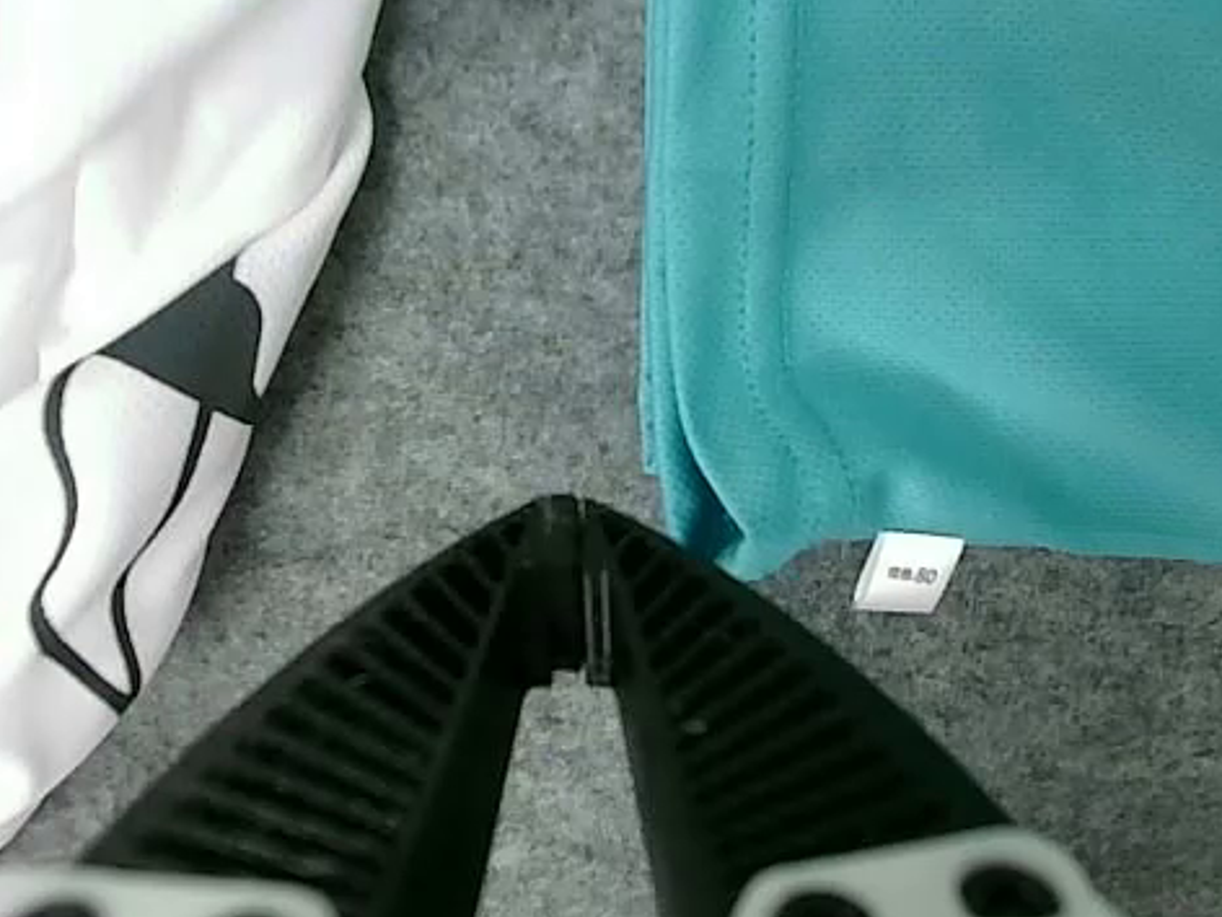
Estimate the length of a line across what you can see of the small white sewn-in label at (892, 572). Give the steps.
Real size: about 1.5 cm
Edges: (860, 570), (950, 577)
Size in the image = sqrt((950 - 860)^2 + (577 - 570)^2) = 90 px
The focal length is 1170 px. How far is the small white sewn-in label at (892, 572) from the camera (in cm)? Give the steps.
Distance = focal length * real size / size in the image = 1170 * 1.5 / 90 = 19.5 cm
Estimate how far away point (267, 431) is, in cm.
19.3
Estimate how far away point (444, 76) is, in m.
0.173
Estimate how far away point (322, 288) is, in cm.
18.4
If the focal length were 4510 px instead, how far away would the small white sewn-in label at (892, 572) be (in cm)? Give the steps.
Distance = focal length * real size / size in the image = 4510 * 1.5 / 90 = 75.2 cm
